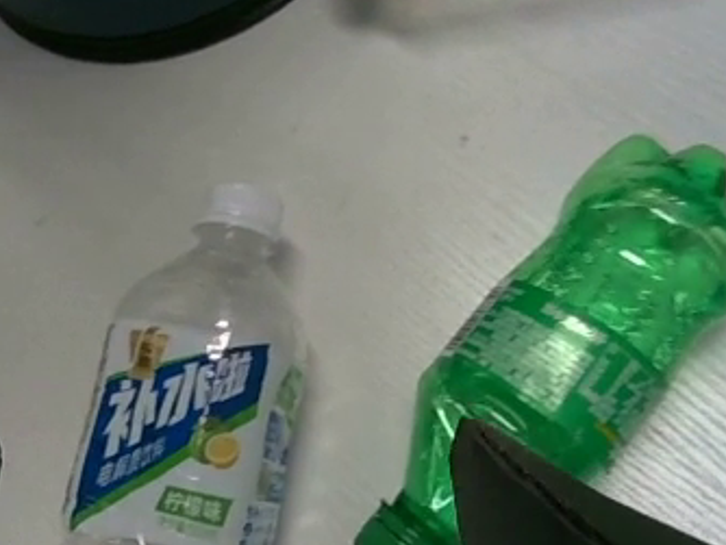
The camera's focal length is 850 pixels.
**Suppose the picture is spun 180°: on which side of the green plastic bottle near x=570, y=352 does the small bottle near x=179, y=485 land, left or right?**
right

**If the blue label near x=151, y=420 tows the green plastic bottle near x=570, y=352 behind it, which way is the pair heading in the image, right or left?**
left

**If the photo were flipped upside down, which of the small bottle near x=179, y=485 or the green plastic bottle near x=570, y=352 would end up nearer the top edge?**
the small bottle

